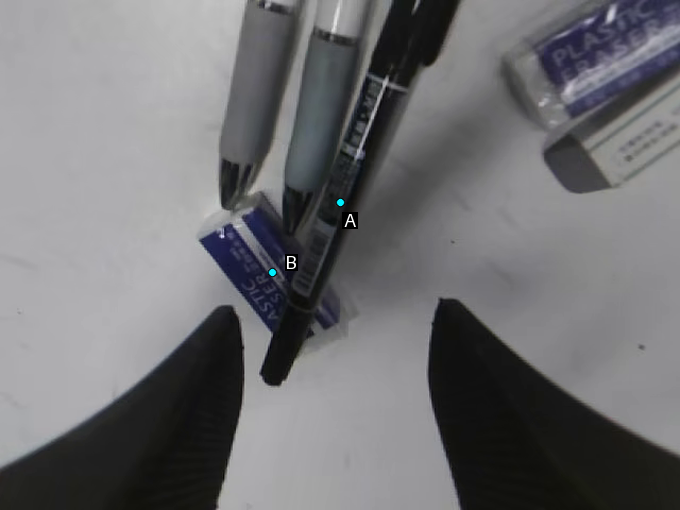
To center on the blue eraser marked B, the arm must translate left.
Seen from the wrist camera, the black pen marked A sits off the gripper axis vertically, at 1.0in up.
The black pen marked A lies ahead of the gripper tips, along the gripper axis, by 1.0in.
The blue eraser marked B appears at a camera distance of 5.8in.
